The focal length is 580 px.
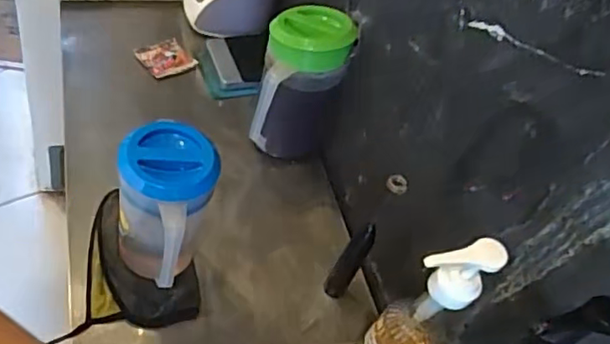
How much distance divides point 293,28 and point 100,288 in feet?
1.582

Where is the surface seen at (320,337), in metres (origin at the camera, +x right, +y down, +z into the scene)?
(0.018, 0.250, 0.897)

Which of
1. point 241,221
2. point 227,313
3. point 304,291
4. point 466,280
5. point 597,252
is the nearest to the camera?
point 597,252

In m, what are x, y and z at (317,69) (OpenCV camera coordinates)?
(0.011, -0.149, 0.890)

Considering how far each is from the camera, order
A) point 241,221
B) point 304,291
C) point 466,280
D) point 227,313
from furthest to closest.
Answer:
1. point 241,221
2. point 304,291
3. point 227,313
4. point 466,280

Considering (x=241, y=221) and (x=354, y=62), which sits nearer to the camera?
(x=354, y=62)

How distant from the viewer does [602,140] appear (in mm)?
568

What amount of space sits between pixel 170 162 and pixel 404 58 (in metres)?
0.343

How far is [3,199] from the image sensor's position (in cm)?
163.9

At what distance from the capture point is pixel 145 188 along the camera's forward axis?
0.676m

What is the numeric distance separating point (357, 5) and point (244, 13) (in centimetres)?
27.1

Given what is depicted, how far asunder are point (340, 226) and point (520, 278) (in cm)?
38.2

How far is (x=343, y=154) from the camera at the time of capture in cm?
96.0

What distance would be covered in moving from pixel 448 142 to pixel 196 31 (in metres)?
0.637

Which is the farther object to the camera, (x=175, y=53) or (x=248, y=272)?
(x=175, y=53)

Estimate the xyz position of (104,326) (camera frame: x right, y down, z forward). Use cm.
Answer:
(-27.9, 21.7, 76.8)

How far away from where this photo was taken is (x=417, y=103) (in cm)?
78.0

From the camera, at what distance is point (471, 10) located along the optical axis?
2.306 feet

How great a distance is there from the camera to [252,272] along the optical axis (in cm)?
88.7

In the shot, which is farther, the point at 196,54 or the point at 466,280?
the point at 196,54

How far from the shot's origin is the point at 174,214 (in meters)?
0.687

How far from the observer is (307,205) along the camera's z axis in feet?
3.357

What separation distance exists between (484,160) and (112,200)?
0.518 m
